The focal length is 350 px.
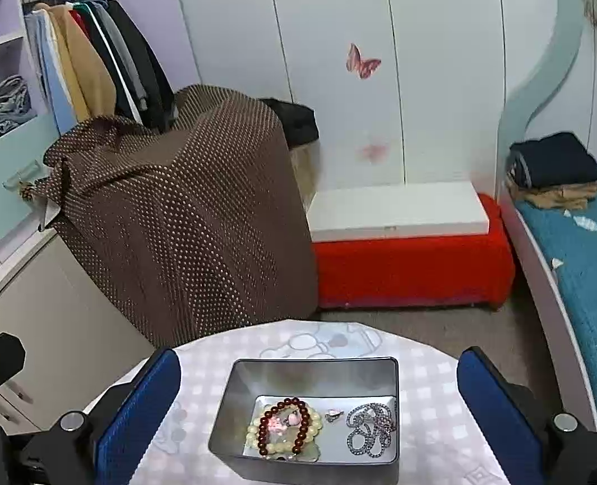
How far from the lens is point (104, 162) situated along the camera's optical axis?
2.417 feet

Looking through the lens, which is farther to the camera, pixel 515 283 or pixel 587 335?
pixel 515 283

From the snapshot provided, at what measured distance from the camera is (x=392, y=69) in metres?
1.081

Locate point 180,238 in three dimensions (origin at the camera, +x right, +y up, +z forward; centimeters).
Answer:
(-23.8, 0.9, 67.3)

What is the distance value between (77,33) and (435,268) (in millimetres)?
1418

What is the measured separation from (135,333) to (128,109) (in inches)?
29.49

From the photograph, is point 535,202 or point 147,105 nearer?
point 535,202

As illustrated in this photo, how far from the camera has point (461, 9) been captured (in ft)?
2.897

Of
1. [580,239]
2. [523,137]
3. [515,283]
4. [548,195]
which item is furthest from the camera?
[515,283]

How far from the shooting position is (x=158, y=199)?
2.101ft

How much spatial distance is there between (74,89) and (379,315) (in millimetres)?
1322

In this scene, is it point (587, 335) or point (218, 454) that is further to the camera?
point (587, 335)

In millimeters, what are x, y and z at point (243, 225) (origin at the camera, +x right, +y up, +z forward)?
(-129, 41, 806)

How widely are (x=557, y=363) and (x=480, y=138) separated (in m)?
0.853

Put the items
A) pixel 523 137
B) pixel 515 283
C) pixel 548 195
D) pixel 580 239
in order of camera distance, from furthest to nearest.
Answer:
pixel 515 283 → pixel 523 137 → pixel 548 195 → pixel 580 239

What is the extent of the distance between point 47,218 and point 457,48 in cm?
137.6

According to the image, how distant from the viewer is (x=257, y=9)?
1.043m

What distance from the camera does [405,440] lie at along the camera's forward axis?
0.851ft

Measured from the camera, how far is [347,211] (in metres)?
1.232

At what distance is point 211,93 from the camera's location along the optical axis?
3.377ft

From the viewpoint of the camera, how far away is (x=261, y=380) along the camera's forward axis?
1.018ft

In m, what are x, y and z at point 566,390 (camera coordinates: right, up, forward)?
(0.605, -0.334, 0.558)

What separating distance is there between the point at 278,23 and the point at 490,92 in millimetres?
799
